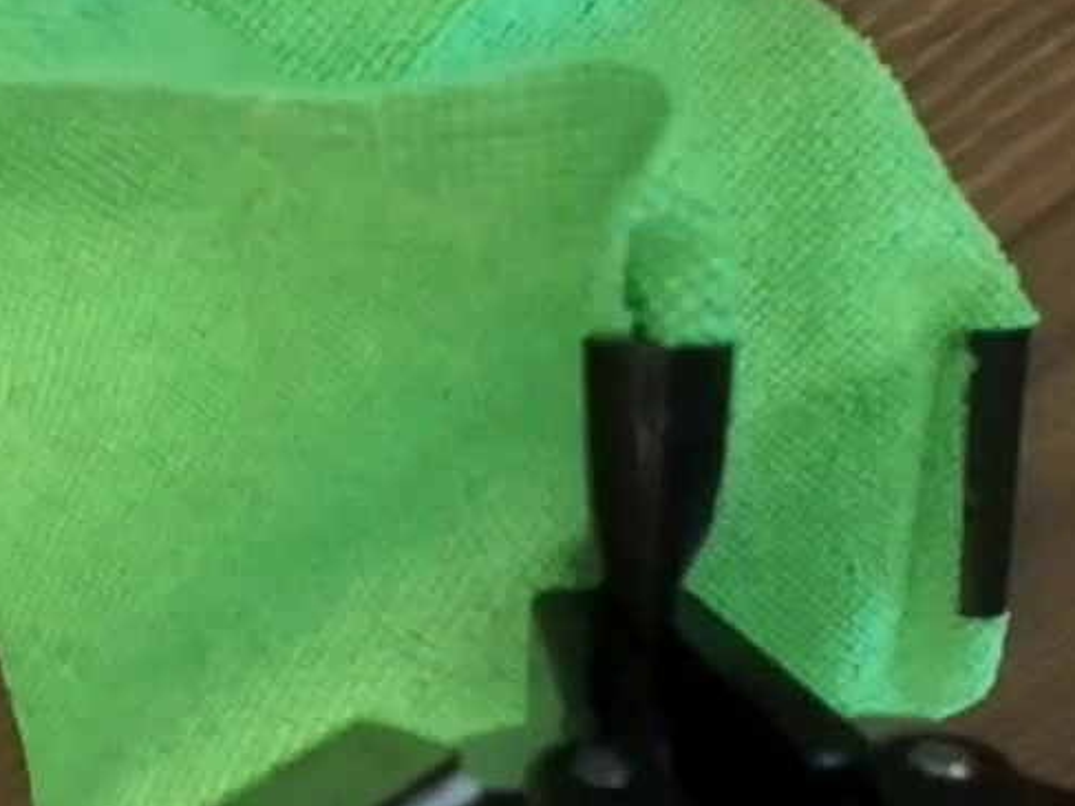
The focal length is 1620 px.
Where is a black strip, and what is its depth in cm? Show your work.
Position in the image: (994, 343)
Edge pixels: (988, 617), (999, 333)
Apparent size = √((999 − 988)² + (617 − 333)²) = 284 px
True size ≈ 5.0 cm
Depth = focal length × true size / apparent size = 1620 × 5.0 / 284 = 28.5 cm
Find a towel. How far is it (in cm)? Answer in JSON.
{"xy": [279, 45], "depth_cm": 24.6}
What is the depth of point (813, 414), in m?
0.268
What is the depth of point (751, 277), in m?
0.260
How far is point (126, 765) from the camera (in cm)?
28.4
